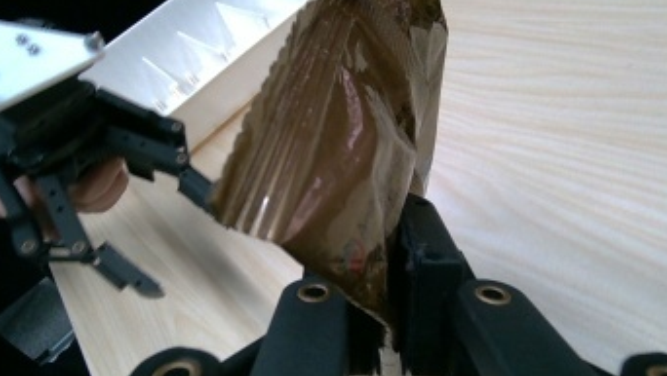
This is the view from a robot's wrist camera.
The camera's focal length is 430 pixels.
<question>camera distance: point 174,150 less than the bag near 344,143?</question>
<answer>no</answer>
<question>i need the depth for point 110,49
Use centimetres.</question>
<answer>approx. 46.3 centimetres</answer>
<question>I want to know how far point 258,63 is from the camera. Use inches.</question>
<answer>approx. 16.6 inches</answer>
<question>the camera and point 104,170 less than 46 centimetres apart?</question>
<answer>yes</answer>
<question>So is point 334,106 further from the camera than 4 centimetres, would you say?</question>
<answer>yes</answer>
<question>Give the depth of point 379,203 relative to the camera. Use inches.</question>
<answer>approx. 2.8 inches</answer>
